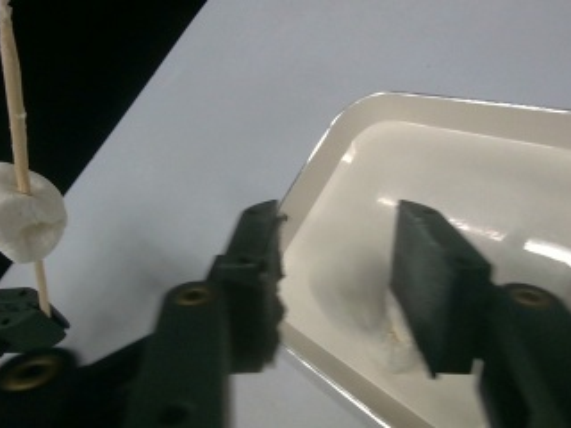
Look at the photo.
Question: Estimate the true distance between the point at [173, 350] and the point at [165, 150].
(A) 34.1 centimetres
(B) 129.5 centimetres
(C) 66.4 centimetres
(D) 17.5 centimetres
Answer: (A) 34.1 centimetres

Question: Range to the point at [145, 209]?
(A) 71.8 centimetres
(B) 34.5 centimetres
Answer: (B) 34.5 centimetres

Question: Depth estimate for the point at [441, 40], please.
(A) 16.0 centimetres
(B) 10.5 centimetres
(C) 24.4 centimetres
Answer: (C) 24.4 centimetres

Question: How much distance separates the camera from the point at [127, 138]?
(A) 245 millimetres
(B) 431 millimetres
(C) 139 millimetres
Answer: (B) 431 millimetres

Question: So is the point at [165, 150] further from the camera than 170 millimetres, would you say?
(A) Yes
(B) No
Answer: (A) Yes

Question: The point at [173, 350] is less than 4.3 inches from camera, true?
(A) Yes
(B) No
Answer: (A) Yes

